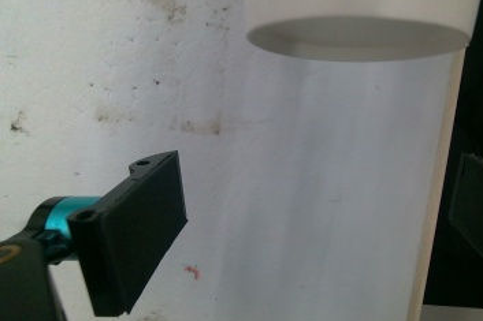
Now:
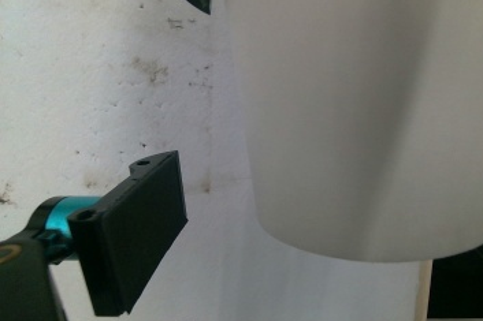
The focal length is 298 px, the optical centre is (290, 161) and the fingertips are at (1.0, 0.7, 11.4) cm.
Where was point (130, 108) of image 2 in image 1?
[146, 44]
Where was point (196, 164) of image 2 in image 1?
[208, 105]
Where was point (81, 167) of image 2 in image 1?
[94, 100]
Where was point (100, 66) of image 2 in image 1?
[119, 0]
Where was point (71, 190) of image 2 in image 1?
[83, 122]
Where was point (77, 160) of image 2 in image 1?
[90, 93]
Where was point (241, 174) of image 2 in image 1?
[252, 118]
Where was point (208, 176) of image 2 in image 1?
[219, 118]
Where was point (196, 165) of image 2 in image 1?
[208, 106]
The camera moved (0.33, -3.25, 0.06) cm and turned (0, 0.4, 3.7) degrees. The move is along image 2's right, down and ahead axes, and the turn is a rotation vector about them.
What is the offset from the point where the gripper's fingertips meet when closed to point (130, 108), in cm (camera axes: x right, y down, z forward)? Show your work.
In image 1: (146, 44)
Lens distortion: small
With the camera's turn undone = (146, 44) rotated by (0, -0.4, -3.7) degrees = (136, 53)
Parallax in y = 53 - 108 = -55 px
Pixels from centre = 53 - 161 = -108 px
Depth = (focal length * move down - pixels from centre * move ahead) / parallax = (298 * (-3.25) - (-108) * 0.06) / (-55) = (-968.5 - (-6.48)) / (-55) = -962.02 / (-55) = 17.5 cm
Right of the camera = (x - centre x) * depth / focal length = (130 - 290) * 17.5 / 298 = -9.4 cm
Down from the camera = (y - centre y) * depth / focal length = (108 - 161) * 17.5 / 298 = -3.1 cm
Offset = (right, down, depth) - fingertips = (-9.4, -3.1, 17.5) - (1.0, 0.7, 11.4) = (-10.4, -3.8, 6.1) cm
Between the fingers? no
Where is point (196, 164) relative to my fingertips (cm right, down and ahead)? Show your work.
In image 1: (208, 105)
Lens distortion: small
With the camera's turn undone = (208, 105) rotated by (0, -0.4, -3.7) degrees = (202, 110)
Parallax in y = 110 - 164 = -54 px
Pixels from centre = 110 - 161 = -51 px
Depth = (focal length * move down - pixels from centre * move ahead) / parallax = (298 * (-3.25) - (-51) * 0.06) / (-54) = (-968.5 - (-3.06)) / (-54) = -965.44 / (-54) = 17.9 cm
Right of the camera = (x - centre x) * depth / focal length = (196 - 290) * 17.9 / 298 = -5.6 cm
Down from the camera = (y - centre y) * depth / focal length = (164 - 161) * 17.9 / 298 = 0.2 cm
Offset = (right, down, depth) - fingertips = (-5.6, 0.2, 17.9) - (1.0, 0.7, 11.4) = (-6.6, -0.5, 6.5) cm
Between the fingers? no
